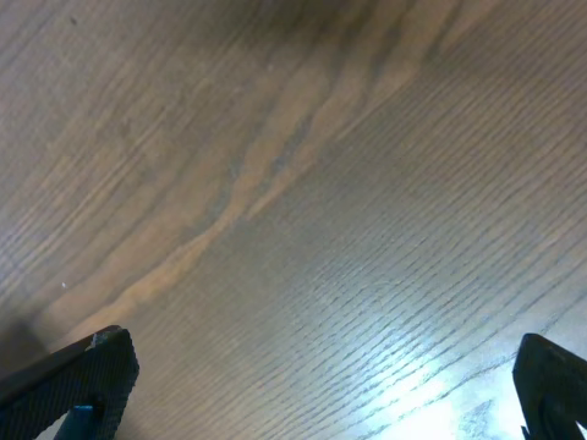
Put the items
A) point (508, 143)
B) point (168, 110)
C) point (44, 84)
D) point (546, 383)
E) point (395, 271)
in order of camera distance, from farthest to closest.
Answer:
1. point (44, 84)
2. point (168, 110)
3. point (395, 271)
4. point (508, 143)
5. point (546, 383)

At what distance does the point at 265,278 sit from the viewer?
262mm

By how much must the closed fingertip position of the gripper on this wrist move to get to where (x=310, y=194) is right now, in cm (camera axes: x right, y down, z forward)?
(0.5, -5.0, 15.1)

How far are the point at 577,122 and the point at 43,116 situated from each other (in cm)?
33.8

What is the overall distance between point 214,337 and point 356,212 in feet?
0.435

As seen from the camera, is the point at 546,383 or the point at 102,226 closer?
the point at 546,383

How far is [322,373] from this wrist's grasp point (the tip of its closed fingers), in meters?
0.180

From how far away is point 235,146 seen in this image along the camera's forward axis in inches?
9.98

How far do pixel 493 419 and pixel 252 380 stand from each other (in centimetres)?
15.7

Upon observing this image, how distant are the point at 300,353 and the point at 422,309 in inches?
3.36

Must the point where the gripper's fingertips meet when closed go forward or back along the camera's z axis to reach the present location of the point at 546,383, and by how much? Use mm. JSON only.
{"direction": "back", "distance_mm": 17}

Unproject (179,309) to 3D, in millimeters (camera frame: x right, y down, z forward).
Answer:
(-79, 63, 282)

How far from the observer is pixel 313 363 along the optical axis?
0.859ft

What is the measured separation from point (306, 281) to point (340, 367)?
0.061 meters

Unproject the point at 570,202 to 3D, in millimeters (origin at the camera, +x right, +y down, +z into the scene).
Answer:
(152, -10, 207)

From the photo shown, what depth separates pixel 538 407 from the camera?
0.266 ft

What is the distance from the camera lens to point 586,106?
0.198 meters

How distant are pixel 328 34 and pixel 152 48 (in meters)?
0.114

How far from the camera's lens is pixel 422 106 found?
0.723 feet

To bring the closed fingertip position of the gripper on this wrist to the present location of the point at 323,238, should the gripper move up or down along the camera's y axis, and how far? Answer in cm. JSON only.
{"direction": "up", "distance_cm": 2.3}

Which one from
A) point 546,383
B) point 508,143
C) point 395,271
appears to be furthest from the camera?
point 395,271

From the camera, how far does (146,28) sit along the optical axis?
0.257m

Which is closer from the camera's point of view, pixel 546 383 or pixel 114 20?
pixel 546 383

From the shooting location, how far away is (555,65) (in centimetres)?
19.9

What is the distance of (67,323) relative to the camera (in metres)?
0.309

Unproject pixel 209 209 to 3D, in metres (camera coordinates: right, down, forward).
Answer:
(-0.054, -0.007, 0.265)

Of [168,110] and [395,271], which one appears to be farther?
[168,110]
